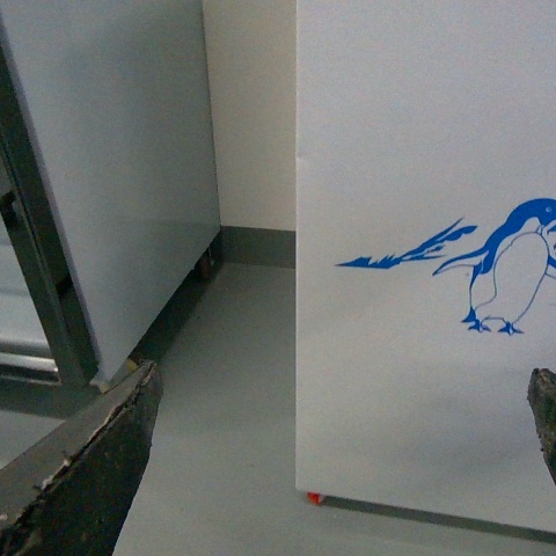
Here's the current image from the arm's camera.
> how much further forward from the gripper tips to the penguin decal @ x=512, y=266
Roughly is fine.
The penguin decal @ x=512, y=266 is 23 cm ahead.
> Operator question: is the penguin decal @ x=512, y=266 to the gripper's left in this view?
no
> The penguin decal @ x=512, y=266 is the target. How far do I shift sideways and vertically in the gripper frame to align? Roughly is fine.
You'd move 15 cm to the right and 9 cm down.
